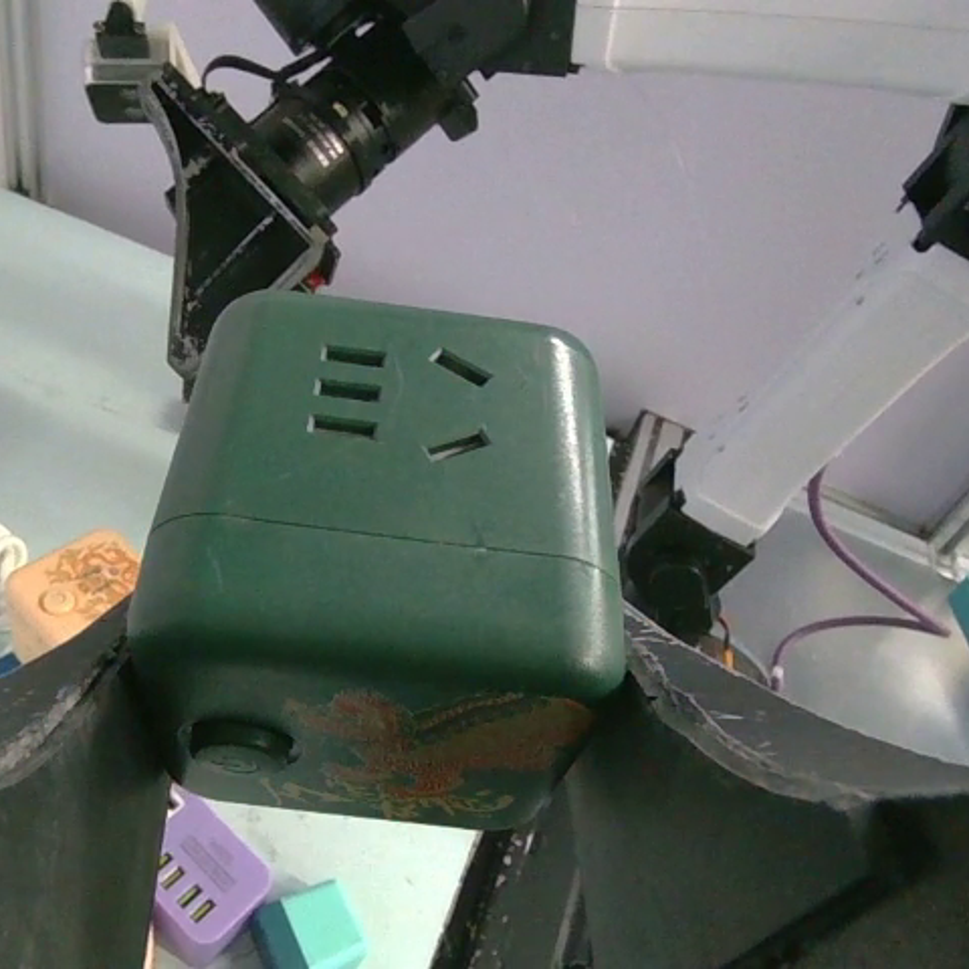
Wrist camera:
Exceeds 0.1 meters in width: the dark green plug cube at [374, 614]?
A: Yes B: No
B: No

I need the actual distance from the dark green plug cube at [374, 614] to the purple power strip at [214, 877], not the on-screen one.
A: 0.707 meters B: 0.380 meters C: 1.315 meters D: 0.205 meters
B: 0.380 meters

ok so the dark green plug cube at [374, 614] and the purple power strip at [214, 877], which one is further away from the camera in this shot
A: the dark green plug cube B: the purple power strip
B: the purple power strip

